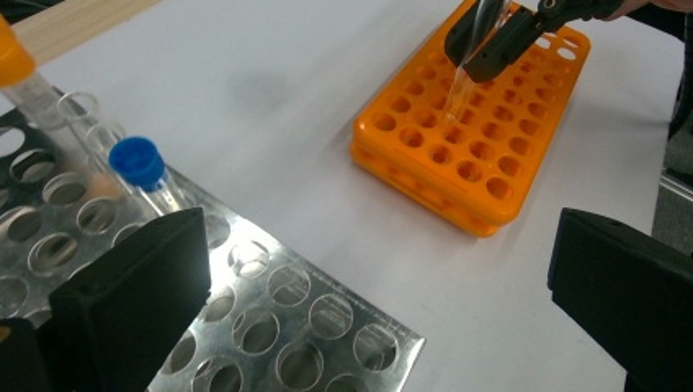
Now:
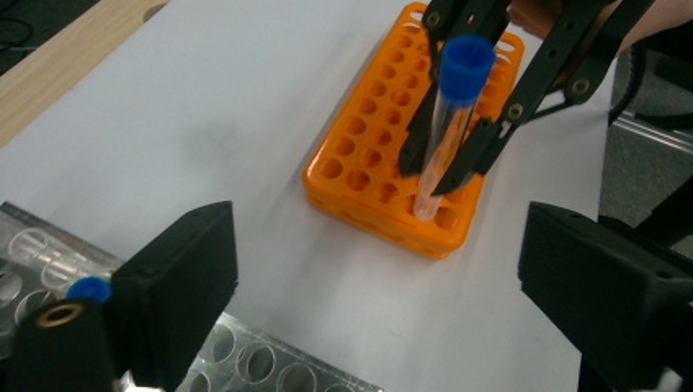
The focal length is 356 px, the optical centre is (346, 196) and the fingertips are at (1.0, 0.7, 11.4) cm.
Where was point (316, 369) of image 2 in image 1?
[354, 305]
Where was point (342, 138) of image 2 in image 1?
[398, 96]
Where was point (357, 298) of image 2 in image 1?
[390, 263]
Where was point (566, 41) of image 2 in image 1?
out of view
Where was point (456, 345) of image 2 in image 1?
[491, 331]
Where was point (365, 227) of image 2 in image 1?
[408, 192]
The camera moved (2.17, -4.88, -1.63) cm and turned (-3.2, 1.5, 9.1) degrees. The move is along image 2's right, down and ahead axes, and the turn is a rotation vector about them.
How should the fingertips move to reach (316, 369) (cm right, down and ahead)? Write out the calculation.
In image 1: (354, 305)
Lens distortion: small
Corrected for the turn = (354, 305) rotated by (3.2, -1.5, -9.1) degrees = (360, 282)
Parallax in y = 282 − 369 = -87 px
Pixels from centre = 282 − 196 = 86 px
Depth = (focal length × move down − pixels from centre × move ahead) / parallax = (356 × (-4.88) − 86 × (-1.63)) / (-87) = (-1737.28 − (-140.18)) / (-87) = -1597.1 / (-87) = 18.4 cm
Right of the camera = (x − centre x) × depth / focal length = (316 − 346) × 18.4 / 356 = -1.6 cm
Down from the camera = (y − centre y) × depth / focal length = (369 − 196) × 18.4 / 356 = 8.9 cm
Offset = (right, down, depth) − fingertips = (-1.6, 8.9, 18.4) − (1.0, 0.7, 11.4) = (-2.6, 8.2, 7.0) cm
Between the fingers? no
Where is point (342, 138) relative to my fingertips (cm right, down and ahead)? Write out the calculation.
In image 1: (398, 96)
Lens distortion: small
Corrected for the turn = (398, 96) rotated by (3.2, -1.5, -9.1) degrees = (371, 68)
Parallax in y = 68 − 138 = -70 px
Pixels from centre = 68 − 196 = -128 px
Depth = (focal length × move down − pixels from centre × move ahead) / parallax = (356 × (-4.88) − (-128) × (-1.63)) / (-70) = (-1737.28 − 208.64) / (-70) = -1945.92 / (-70) = 27.8 cm
Right of the camera = (x − centre x) × depth / focal length = (342 − 346) × 27.8 / 356 = -0.3 cm
Down from the camera = (y − centre y) × depth / focal length = (138 − 196) × 27.8 / 356 = -4.5 cm
Offset = (right, down, depth) − fingertips = (-0.3, -4.5, 27.8) − (1.0, 0.7, 11.4) = (-1.3, -5.2, 16.4) cm
Between the fingers? no
